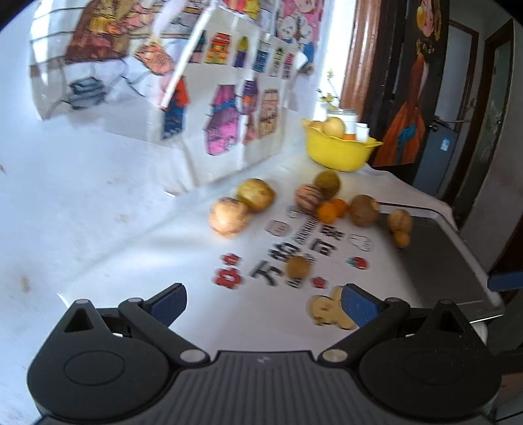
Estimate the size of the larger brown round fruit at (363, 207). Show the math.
Actual size ≈ 5.5 cm
Endpoints: (363, 194), (363, 227)
Size in pixels = 227 − 194 = 33 px
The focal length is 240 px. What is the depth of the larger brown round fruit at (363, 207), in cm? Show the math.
Distance = focal length × actual size / size in pixels = 240 × 5.5 / 33 = 40.0 cm
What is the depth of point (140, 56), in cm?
18.0
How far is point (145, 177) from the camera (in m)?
0.27
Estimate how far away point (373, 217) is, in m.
0.37
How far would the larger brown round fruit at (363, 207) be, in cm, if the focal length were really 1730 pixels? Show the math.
Distance = focal length × actual size / size in pixels = 1730 × 5.5 / 33 = 288.3 cm
